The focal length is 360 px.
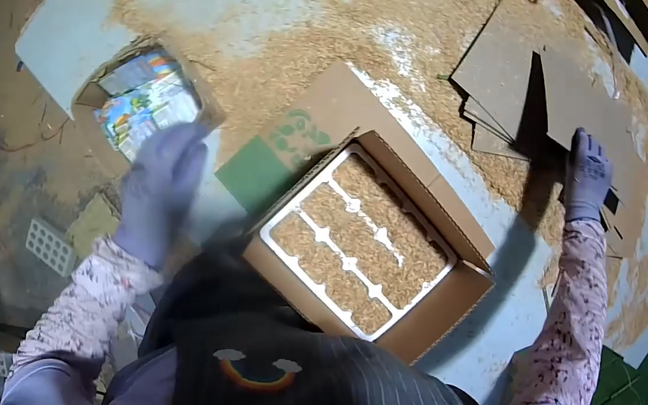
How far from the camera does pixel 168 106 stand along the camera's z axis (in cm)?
47.8

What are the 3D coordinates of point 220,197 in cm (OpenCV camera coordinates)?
(-17.1, -0.6, 58.1)

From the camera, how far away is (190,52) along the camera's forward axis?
0.52 metres

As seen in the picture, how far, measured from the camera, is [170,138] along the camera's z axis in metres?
0.33

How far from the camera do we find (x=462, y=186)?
58.8cm

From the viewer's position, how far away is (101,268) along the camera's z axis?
30.2 centimetres

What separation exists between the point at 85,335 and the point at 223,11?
531mm

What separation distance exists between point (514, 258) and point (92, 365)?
2.237 ft

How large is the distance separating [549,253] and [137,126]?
787 mm

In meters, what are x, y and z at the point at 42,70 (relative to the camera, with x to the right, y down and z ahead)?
(-0.571, -0.257, 0.530)

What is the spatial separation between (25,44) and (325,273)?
0.77 meters

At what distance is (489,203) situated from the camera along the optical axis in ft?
1.95

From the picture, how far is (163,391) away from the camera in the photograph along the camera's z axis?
0.661 ft

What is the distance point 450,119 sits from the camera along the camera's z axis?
1.856 feet

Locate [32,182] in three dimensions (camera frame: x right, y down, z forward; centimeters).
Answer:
(-141.5, -4.3, 133.8)

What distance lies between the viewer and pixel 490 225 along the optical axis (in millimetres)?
602
